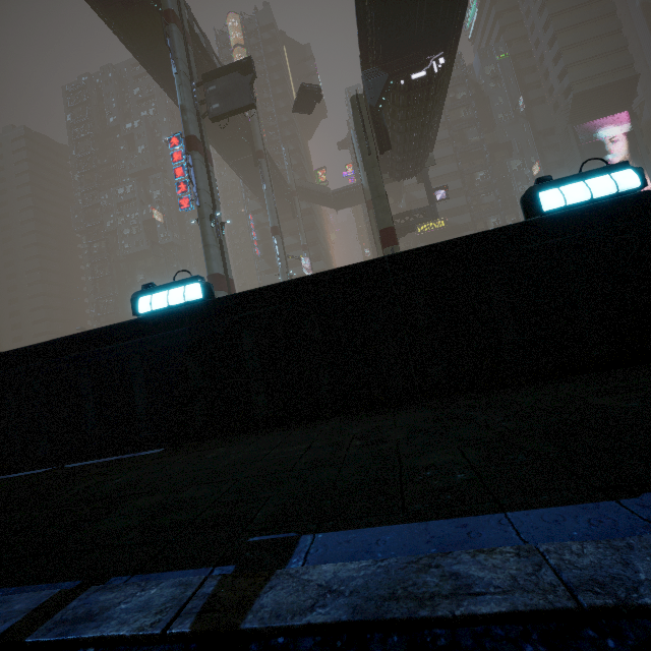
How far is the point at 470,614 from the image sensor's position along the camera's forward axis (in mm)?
903

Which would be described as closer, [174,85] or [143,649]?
[143,649]

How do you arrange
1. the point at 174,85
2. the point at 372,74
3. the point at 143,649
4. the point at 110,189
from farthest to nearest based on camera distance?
1. the point at 110,189
2. the point at 174,85
3. the point at 372,74
4. the point at 143,649

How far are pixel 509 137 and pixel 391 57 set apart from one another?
161 feet

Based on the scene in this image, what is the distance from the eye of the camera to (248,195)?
63.1 m

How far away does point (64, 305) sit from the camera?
78312 millimetres

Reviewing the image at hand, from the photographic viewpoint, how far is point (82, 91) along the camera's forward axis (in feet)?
242

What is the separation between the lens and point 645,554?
38.5 inches

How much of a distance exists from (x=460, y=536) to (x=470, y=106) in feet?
235

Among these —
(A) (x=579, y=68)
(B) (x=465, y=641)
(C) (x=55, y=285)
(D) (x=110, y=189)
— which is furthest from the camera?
(C) (x=55, y=285)

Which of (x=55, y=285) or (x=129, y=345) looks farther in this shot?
(x=55, y=285)

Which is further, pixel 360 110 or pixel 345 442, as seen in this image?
pixel 360 110

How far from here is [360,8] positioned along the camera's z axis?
16578 millimetres

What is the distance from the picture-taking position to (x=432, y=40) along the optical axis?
60.0 ft

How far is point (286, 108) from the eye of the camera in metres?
63.5

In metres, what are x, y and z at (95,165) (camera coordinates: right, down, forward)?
(-49.81, -34.64, 70.38)

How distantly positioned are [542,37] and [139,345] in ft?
260

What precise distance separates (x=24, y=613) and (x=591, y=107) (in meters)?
75.0

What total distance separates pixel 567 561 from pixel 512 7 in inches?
3482

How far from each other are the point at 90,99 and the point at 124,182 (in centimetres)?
2139

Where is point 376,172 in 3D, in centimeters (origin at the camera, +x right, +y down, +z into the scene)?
(284, -846, 1798)

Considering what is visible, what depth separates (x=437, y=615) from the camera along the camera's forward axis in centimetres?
92

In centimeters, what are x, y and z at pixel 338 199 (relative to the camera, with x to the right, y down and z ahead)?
(210, -2074, 5375)
